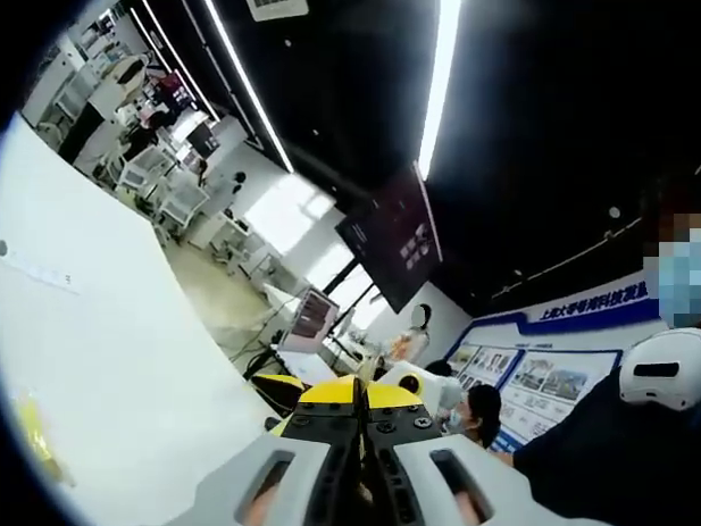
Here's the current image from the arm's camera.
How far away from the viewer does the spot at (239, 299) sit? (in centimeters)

352.8 centimeters.

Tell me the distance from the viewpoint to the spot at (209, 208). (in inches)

119.7 inches.

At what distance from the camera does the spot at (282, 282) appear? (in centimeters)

473.9 centimeters.

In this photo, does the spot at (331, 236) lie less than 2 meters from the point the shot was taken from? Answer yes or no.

No.

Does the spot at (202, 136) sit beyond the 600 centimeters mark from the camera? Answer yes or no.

No.

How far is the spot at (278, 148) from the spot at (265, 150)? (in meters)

1.423 meters.

